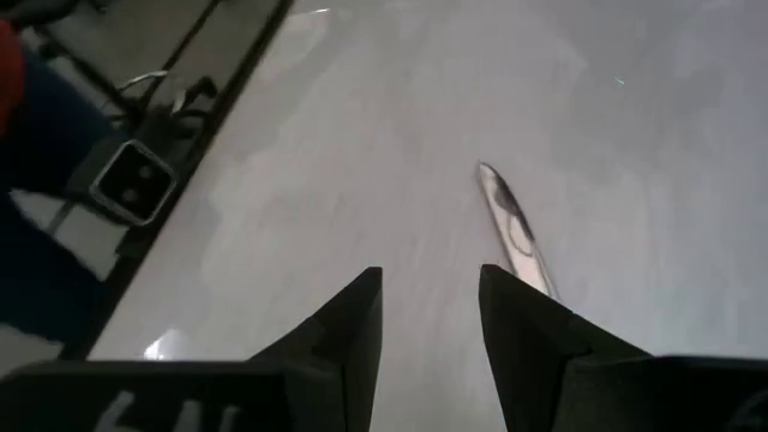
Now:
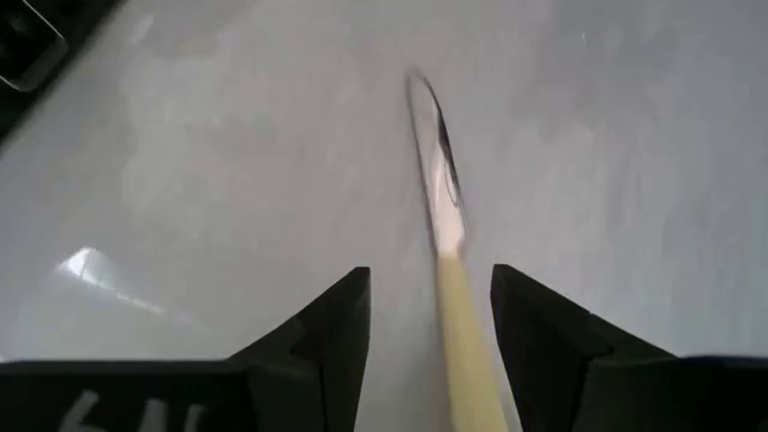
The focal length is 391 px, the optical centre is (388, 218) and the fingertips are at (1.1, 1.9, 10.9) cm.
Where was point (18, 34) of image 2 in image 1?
[144, 179]
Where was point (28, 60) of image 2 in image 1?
[156, 200]
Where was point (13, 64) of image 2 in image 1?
[141, 203]
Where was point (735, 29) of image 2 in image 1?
out of view
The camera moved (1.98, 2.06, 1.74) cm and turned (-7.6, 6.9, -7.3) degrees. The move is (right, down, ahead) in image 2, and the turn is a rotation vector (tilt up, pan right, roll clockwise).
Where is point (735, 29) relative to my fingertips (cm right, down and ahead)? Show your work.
Same point in image 1: out of view, so can't triangulate
Depth ≈ 20.9 cm
Right of the camera ≈ 18.8 cm
Down from the camera ≈ -10.2 cm
From the fingertips = (right, down, depth) - fingertips = (18.8, -10.2, 20.9) - (1.1, 1.9, 10.9) = (17.7, -12.1, 10.0) cm
Between the fingers? no
